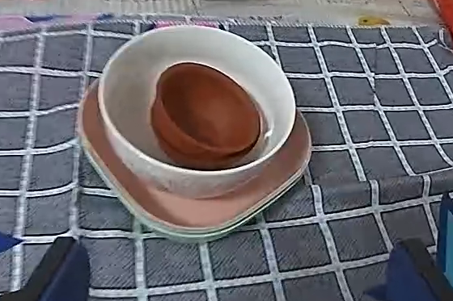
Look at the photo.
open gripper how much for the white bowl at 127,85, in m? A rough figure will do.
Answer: Around 0.12 metres
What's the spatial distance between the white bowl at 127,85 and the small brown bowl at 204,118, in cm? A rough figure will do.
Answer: Around 5 centimetres
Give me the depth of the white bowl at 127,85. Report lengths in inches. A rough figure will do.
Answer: Around 12 inches
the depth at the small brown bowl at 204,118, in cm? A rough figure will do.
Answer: Around 32 centimetres
